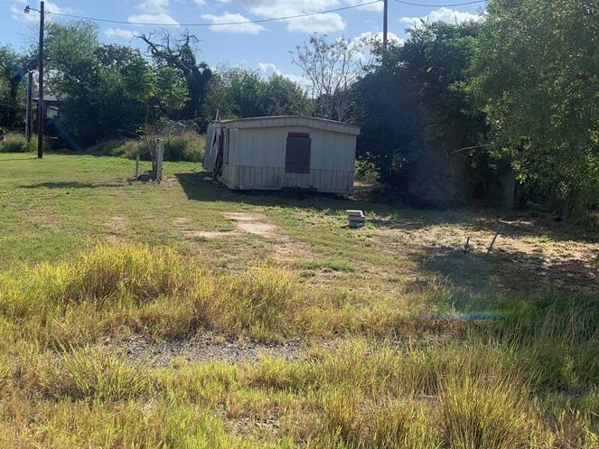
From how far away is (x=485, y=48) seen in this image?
998cm

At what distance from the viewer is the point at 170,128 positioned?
28.8 m

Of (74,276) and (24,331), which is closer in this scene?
(24,331)

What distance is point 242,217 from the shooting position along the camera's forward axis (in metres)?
11.7

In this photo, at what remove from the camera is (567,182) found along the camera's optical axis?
13758 millimetres

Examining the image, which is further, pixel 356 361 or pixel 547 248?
pixel 547 248

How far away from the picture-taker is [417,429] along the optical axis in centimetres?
299

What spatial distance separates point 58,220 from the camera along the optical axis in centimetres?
949

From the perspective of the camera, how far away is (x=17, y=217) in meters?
9.59

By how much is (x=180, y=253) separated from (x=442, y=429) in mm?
4908

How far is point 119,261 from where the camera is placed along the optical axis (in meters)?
5.29

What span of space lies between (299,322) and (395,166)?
1288cm

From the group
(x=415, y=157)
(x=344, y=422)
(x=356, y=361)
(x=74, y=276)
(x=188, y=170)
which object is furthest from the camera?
(x=188, y=170)

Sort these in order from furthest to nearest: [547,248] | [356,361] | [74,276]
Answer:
[547,248]
[74,276]
[356,361]

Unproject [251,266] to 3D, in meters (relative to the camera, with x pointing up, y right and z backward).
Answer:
(-0.51, -0.59, -6.99)

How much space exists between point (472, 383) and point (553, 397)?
0.57 metres

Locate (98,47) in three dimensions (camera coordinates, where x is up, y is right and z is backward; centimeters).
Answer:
(1266, -1436, -3900)

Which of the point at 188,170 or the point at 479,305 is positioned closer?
the point at 479,305

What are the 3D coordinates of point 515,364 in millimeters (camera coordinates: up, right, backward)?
(-929, 1435, -4053)

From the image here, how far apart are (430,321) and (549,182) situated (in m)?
9.43

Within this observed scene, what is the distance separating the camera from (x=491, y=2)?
9510 mm

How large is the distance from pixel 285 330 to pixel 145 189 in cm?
1134

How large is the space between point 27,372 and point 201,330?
58.6 inches
